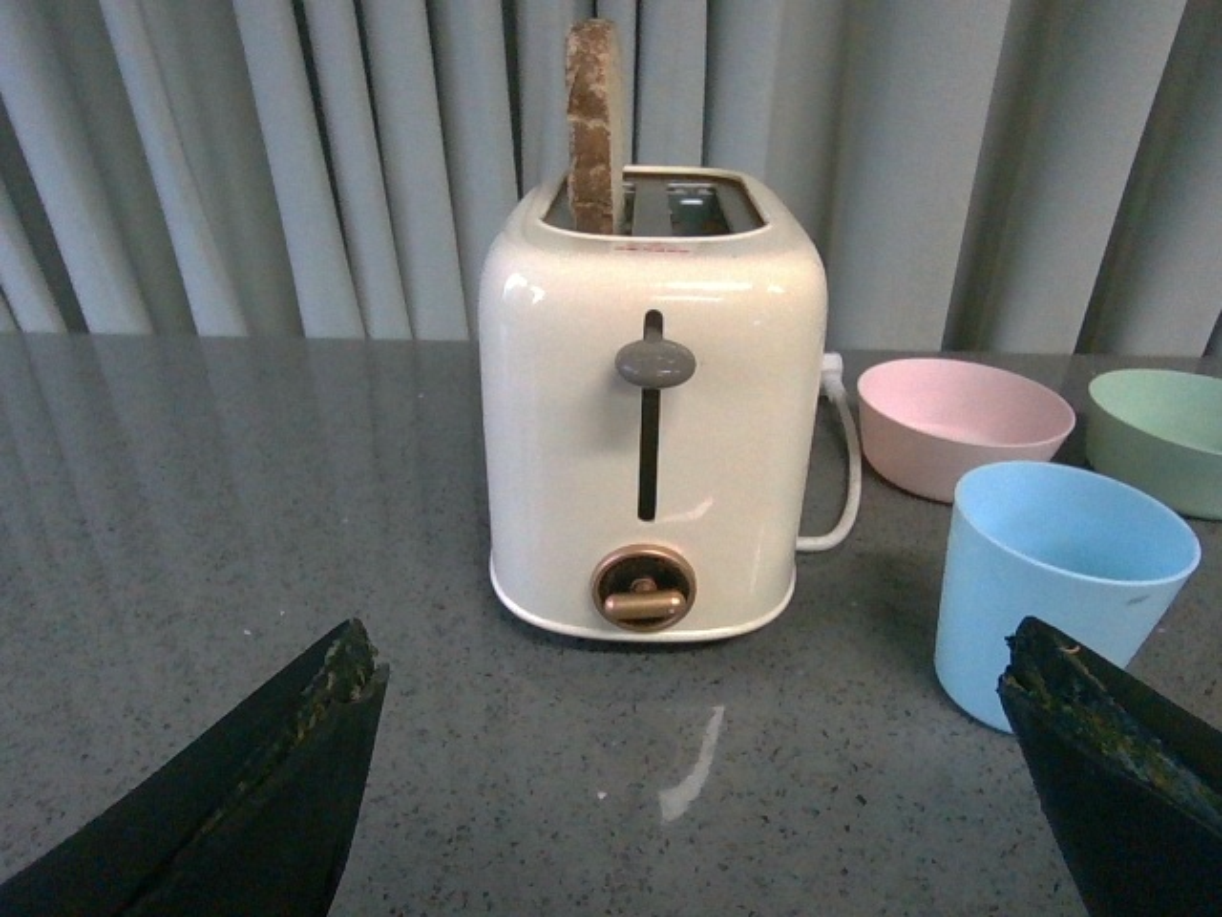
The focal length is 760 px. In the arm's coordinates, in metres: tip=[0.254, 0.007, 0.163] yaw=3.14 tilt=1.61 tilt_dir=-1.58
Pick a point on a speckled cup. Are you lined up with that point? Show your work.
Speckled cup: at (1054, 591)
Spot straight below the gripper: below the picture
Offset right in the picture ≈ 0.134 m
Offset up in the picture ≈ 0.111 m
Picture right, in the arm's axes = (cos(yaw), sin(yaw)) = (cos(3.14), sin(3.14)) = (-1.000, 0.002)
Picture up, in the arm's axes = (-sin(yaw), cos(yaw)) = (-0.002, -1.000)
Move = offset right * picture right + offset up * picture up = 0.134 * (-1.000, 0.002) + 0.111 * (-0.002, -1.000) = (-0.134, -0.111) m
New position = tip + move = (0.254, 0.007) + (-0.134, -0.111) = (0.120, -0.104) m
Length of the move = sqrt((-0.134)^2 + (-0.111)^2) = 0.174 m
Lined up (within 0.02 m)? 0.174 >= 0.02, so no
